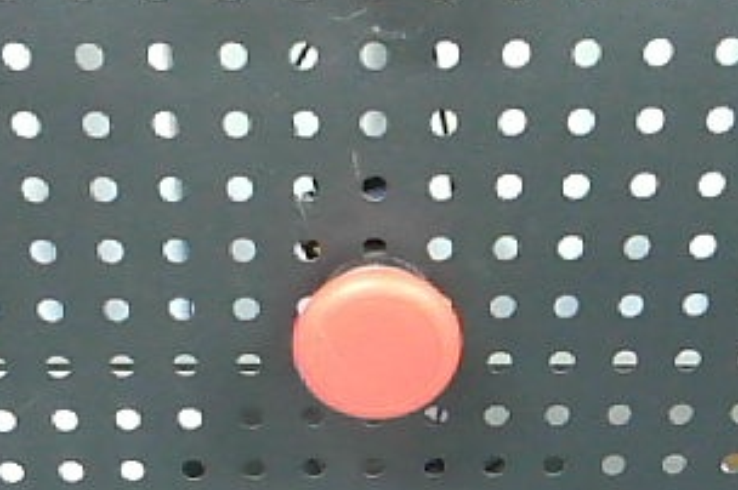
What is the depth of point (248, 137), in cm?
27.5
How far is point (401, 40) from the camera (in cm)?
26.4
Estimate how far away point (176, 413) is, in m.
0.306
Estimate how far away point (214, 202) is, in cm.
28.1
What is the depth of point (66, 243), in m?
0.284
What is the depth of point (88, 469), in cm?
31.2
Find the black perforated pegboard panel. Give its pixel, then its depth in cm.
(122, 367), 29.9 cm
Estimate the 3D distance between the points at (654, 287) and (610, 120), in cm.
4.5
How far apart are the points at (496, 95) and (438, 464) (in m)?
0.099
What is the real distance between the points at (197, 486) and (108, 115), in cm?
10.2
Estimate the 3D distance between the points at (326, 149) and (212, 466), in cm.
9.2
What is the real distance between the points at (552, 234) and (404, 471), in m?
0.076
